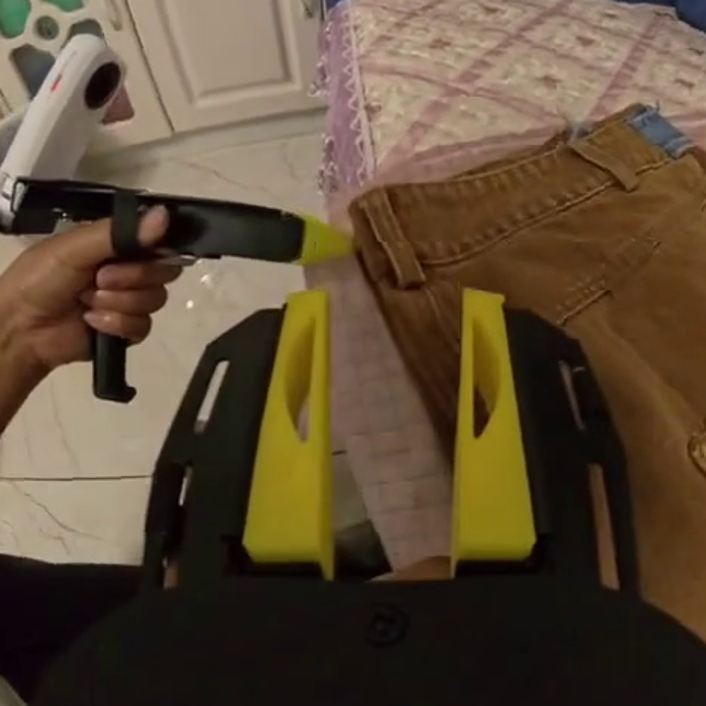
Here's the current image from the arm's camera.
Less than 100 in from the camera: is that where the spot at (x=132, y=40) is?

Yes

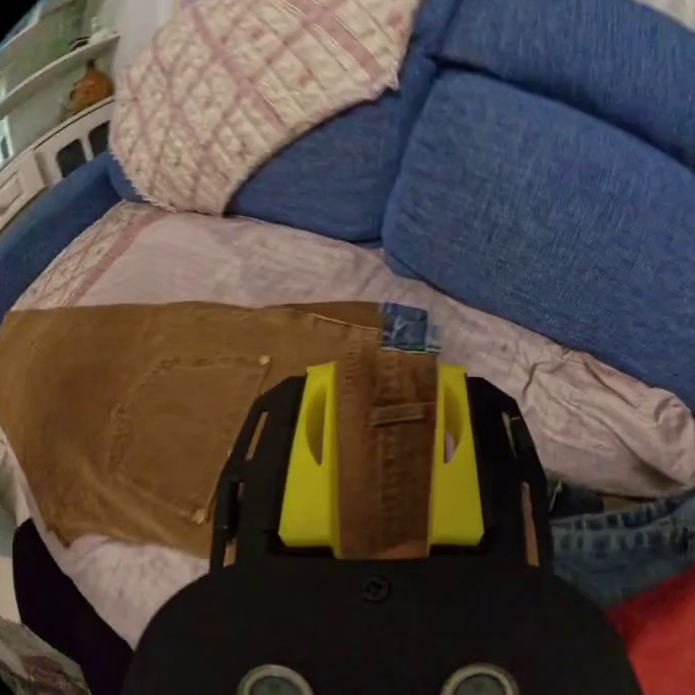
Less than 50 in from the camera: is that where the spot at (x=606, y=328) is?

Yes

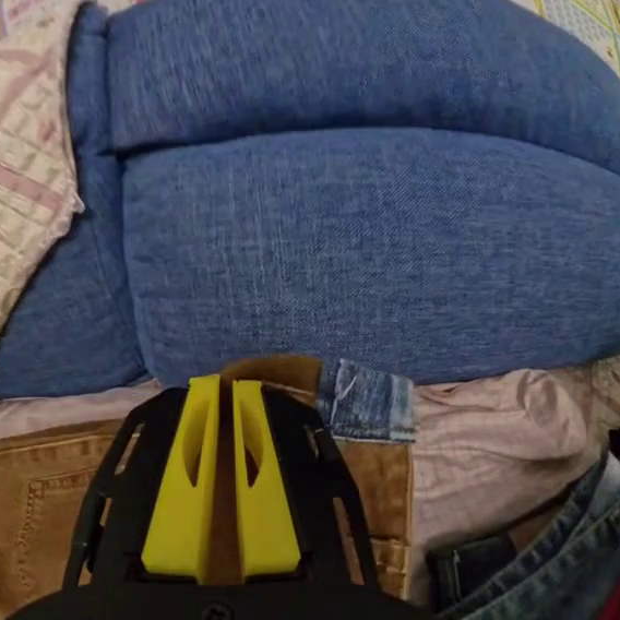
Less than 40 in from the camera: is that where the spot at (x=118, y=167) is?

Yes

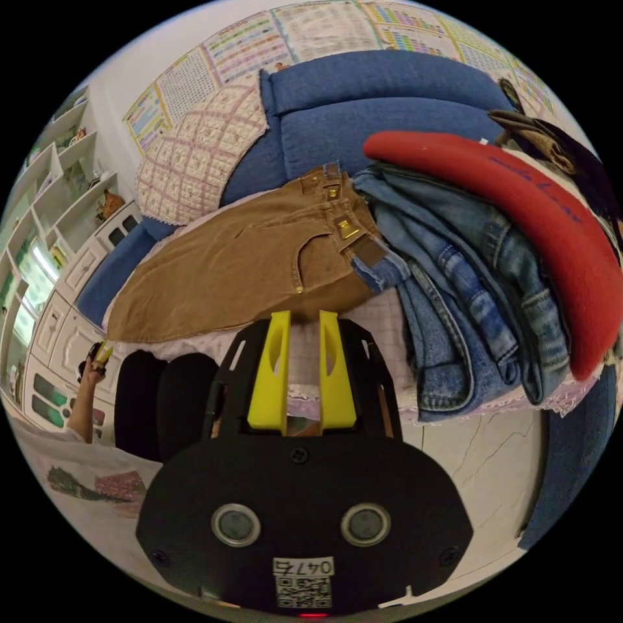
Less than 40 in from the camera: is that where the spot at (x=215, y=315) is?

Yes

